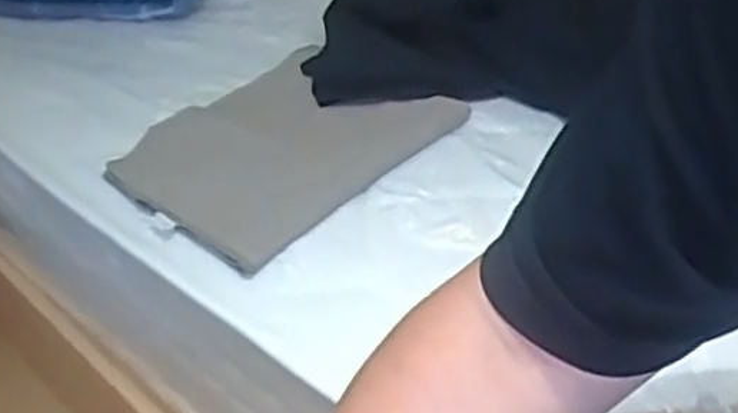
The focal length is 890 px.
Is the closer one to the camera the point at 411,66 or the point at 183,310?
the point at 183,310

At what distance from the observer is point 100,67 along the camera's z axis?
1021 millimetres

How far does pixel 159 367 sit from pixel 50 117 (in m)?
0.289

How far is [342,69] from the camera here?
0.928 meters

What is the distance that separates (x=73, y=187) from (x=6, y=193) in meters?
0.163

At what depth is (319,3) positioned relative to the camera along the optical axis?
111.4 centimetres

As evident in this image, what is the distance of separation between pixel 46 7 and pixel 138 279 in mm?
485

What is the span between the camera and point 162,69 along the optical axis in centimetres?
102.3

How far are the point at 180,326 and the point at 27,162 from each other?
0.237 m

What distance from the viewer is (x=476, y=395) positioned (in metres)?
0.385

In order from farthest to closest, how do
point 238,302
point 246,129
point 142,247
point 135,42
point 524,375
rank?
point 135,42, point 246,129, point 142,247, point 238,302, point 524,375

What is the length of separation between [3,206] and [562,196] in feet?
2.723

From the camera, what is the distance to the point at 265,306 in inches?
28.23

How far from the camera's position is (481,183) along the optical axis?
31.32 inches

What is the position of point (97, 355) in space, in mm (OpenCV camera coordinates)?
(-309, 169, 1004)

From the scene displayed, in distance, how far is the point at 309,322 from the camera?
2.293 ft

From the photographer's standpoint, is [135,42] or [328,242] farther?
[135,42]

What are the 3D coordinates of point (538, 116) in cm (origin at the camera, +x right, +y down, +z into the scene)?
(16.3, -8.6, 86.4)

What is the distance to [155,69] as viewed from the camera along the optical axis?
102.5 cm

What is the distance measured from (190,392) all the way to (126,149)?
0.252 meters

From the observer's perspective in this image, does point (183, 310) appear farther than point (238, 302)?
Yes

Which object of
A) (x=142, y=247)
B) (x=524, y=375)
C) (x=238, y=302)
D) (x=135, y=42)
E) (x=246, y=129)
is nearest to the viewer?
(x=524, y=375)

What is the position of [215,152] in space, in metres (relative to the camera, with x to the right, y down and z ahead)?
(-0.150, -0.053, 0.866)
